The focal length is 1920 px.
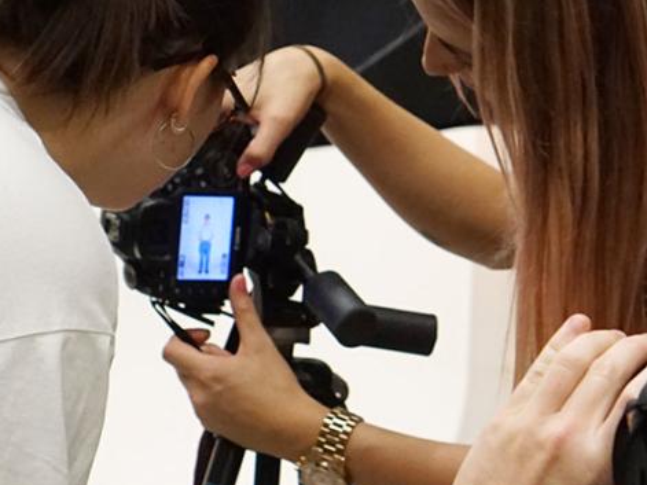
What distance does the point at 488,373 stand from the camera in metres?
3.10

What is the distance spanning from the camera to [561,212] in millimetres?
1482

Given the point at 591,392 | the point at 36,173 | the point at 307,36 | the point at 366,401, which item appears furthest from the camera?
the point at 366,401

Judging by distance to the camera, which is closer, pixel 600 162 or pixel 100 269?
pixel 100 269

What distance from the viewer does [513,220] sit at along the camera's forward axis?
1.62m

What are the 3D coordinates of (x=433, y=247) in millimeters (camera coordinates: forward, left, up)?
(3054, -176, -9)

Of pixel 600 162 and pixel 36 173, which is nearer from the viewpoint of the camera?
pixel 36 173

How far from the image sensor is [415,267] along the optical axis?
3.07m

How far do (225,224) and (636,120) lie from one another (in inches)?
16.5

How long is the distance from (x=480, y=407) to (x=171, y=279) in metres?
1.46

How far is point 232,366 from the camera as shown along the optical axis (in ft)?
5.61

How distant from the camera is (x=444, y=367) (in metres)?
3.15

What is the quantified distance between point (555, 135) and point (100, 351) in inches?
17.6

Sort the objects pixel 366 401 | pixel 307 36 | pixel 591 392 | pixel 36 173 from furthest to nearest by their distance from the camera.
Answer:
pixel 366 401
pixel 307 36
pixel 36 173
pixel 591 392

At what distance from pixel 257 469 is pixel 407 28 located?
686 mm

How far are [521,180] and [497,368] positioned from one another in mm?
1575

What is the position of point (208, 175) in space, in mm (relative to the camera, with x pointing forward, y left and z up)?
(1728, 103, 60)

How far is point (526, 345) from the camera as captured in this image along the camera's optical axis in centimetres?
154

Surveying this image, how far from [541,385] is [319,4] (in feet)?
4.54

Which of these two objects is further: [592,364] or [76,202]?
[76,202]

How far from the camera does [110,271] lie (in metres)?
1.27

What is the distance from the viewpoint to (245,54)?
1.45 metres

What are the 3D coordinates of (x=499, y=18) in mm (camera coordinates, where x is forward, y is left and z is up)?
(1502, -138, 176)
